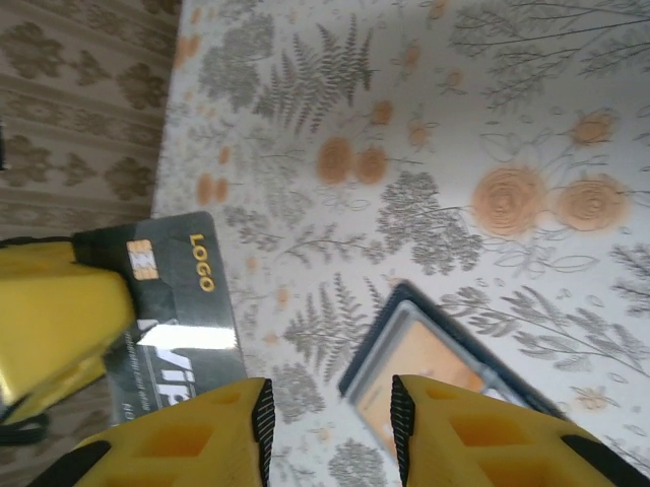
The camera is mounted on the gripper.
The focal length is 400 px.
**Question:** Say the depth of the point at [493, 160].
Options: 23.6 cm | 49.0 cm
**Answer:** 23.6 cm

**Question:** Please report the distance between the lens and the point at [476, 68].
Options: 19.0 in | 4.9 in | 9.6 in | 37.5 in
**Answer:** 9.6 in

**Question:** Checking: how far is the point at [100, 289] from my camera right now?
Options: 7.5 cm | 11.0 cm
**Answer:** 11.0 cm

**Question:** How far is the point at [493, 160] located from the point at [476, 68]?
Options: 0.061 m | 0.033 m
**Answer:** 0.061 m

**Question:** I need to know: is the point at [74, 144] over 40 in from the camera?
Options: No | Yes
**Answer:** No

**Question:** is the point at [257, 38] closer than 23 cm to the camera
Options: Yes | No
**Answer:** No

